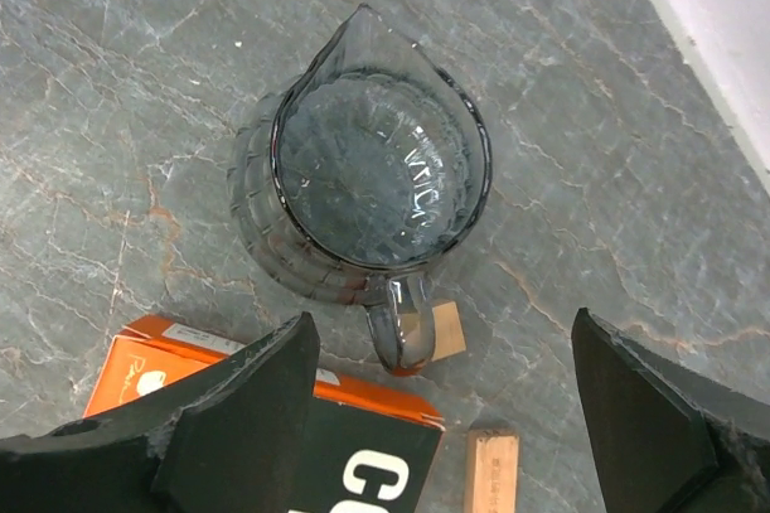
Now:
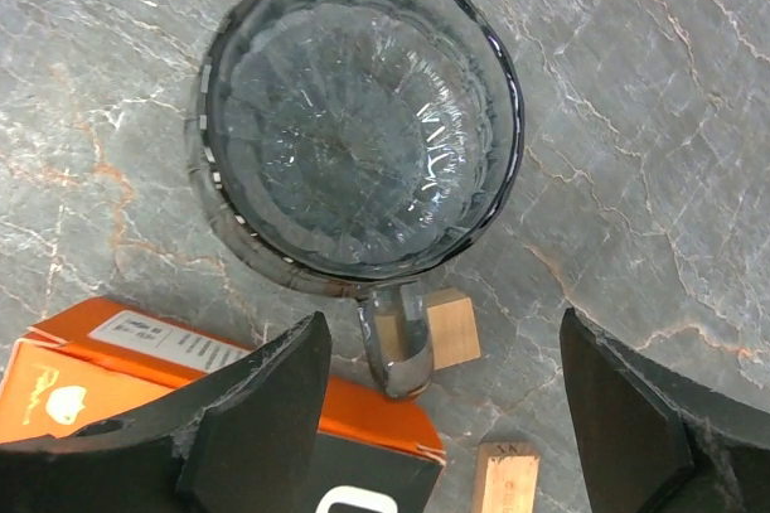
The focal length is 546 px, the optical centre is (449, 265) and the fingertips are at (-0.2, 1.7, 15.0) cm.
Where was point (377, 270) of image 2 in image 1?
[390, 268]
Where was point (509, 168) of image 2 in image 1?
[483, 190]
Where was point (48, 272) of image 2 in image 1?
[111, 296]
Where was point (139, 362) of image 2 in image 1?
[204, 352]
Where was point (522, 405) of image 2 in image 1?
[501, 395]
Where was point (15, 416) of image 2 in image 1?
[112, 396]
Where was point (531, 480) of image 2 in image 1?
[513, 457]
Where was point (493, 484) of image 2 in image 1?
[482, 462]
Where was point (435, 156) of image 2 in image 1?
[420, 192]
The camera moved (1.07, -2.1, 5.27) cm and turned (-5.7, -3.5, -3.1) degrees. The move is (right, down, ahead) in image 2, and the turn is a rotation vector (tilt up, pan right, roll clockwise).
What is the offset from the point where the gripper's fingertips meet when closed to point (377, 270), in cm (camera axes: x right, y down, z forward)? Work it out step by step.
Match in image 1: (390, 268)
Lens distortion: small
Without the rotation = (390, 268) rotated by (5.7, 3.5, 3.1) degrees = (425, 211)
Shift in y = 211 - 270 = -59 px
Pixels from centre = 211 - 265 = -54 px
Depth = (focal length * move down - pixels from centre * move ahead) / shift = (546 * (-2.1) - (-54) * 5.27) / (-59) = (-1146.6 - (-284.58)) / (-59) = -862.02 / (-59) = 14.6 cm
Right of the camera = (x - centre x) * depth / focal length = (377 - 449) * 14.6 / 546 = -1.9 cm
Down from the camera = (y - centre y) * depth / focal length = (270 - 265) * 14.6 / 546 = 0.1 cm
From the fingertips = (right, down, depth) - fingertips = (-1.9, 0.1, 14.6) - (-0.2, 1.7, 15.0) = (-1.7, -1.6, -0.4) cm
Would the fingertips close on that exact spot? maybe
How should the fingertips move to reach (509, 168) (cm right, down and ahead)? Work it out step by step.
Match in image 1: (483, 190)
Lens distortion: small
Without the rotation = (483, 190) rotated by (5.7, 3.5, 3.1) degrees = (523, 136)
Shift in y = 136 - 168 = -32 px
Pixels from centre = 136 - 265 = -129 px
Depth = (focal length * move down - pixels from centre * move ahead) / shift = (546 * (-2.1) - (-129) * 5.27) / (-32) = (-1146.6 - (-679.83)) / (-32) = -466.77 / (-32) = 14.6 cm
Right of the camera = (x - centre x) * depth / focal length = (509 - 449) * 14.6 / 546 = 1.6 cm
Down from the camera = (y - centre y) * depth / focal length = (168 - 265) * 14.6 / 546 = -2.6 cm
From the fingertips = (right, down, depth) - fingertips = (1.6, -2.6, 14.6) - (-0.2, 1.7, 15.0) = (1.8, -4.3, -0.4) cm
Would the fingertips close on that exact spot? no
